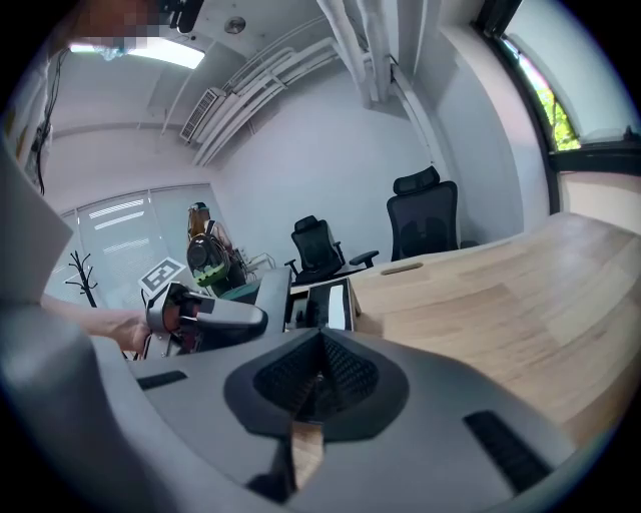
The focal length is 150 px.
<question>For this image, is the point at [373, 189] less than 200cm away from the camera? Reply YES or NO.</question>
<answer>YES.</answer>
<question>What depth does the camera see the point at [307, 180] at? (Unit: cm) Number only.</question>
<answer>176.7</answer>
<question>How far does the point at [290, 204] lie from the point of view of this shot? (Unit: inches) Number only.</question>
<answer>76.8</answer>
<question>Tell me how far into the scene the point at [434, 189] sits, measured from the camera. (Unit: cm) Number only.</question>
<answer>78.9</answer>
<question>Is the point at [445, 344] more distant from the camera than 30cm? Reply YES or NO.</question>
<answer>NO.</answer>
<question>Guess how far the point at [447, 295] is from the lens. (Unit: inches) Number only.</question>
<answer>8.5</answer>
